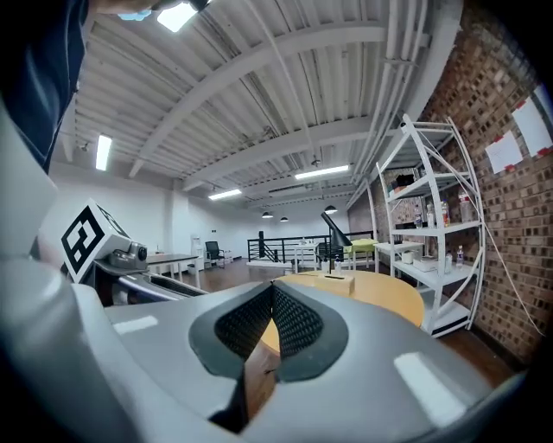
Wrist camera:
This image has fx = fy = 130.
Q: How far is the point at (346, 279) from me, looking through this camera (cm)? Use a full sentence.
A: The point at (346, 279) is at a depth of 59.7cm.
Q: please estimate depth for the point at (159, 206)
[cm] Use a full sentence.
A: The range from the camera to the point at (159, 206) is 284.8cm.
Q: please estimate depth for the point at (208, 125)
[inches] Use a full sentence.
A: The distance between the lens and the point at (208, 125) is 71.1in.
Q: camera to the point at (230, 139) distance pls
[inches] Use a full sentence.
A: In this image, the depth of the point at (230, 139) is roughly 87.9in.
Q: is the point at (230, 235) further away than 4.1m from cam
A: yes
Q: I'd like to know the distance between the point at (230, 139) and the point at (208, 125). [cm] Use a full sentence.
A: The distance of the point at (230, 139) from the point at (208, 125) is about 50.2cm.
